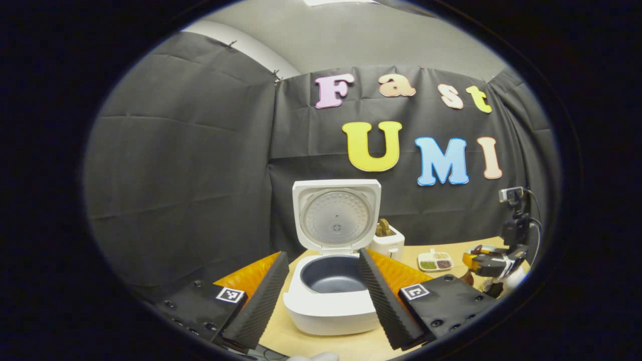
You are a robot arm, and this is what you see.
How far would I have to move to get from the spot at pixel (328, 175) to the spot at pixel (435, 152) in a straight line? (in mm)
Roughly 705 mm
For this image, determine the depth of the spot at pixel (435, 152). (in mm)
Roughly 775 mm
Looking at this photo, what's the depth of the spot at pixel (328, 175)? (in mm)
Roughly 996 mm
